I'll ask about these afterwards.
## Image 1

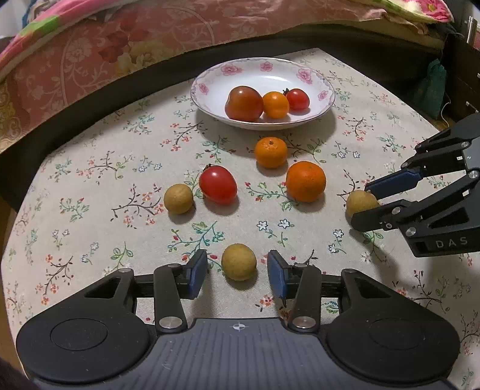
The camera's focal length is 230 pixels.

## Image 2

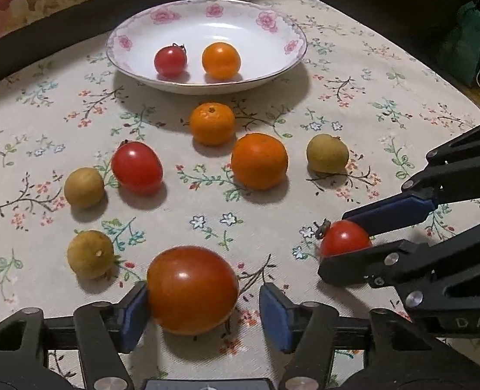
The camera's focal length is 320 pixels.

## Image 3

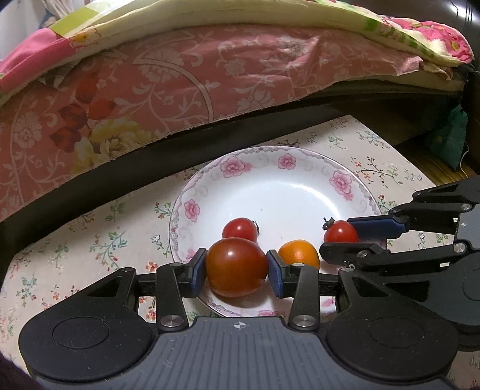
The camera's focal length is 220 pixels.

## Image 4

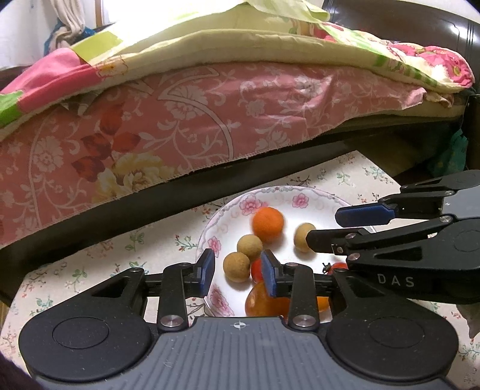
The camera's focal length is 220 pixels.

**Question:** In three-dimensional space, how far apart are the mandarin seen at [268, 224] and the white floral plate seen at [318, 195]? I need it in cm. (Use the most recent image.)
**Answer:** 7.6 centimeters

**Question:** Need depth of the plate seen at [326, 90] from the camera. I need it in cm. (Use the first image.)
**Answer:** 25.9 centimeters

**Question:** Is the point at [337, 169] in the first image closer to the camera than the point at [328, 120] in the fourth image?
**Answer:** yes

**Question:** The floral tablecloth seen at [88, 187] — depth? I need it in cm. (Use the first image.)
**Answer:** 22.1 centimeters

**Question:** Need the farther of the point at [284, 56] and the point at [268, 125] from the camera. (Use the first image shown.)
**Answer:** the point at [284, 56]

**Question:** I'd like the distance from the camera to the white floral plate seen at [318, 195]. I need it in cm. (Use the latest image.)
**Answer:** 25.0 centimeters

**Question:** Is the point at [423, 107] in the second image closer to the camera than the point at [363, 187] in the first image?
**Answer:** no

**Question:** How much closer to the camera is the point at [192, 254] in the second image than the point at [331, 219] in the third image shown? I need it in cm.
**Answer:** 6.0 centimeters

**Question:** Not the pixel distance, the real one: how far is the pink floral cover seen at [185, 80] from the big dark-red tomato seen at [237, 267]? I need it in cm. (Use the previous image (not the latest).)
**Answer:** 19.1 centimeters

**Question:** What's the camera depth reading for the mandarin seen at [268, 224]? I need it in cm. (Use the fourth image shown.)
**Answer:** 22.0 centimeters

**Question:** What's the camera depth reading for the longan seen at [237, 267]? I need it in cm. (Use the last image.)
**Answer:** 19.1 centimeters

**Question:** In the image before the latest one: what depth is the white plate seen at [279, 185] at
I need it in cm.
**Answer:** 23.4 centimeters

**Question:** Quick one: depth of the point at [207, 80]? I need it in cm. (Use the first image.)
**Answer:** 29.1 centimeters

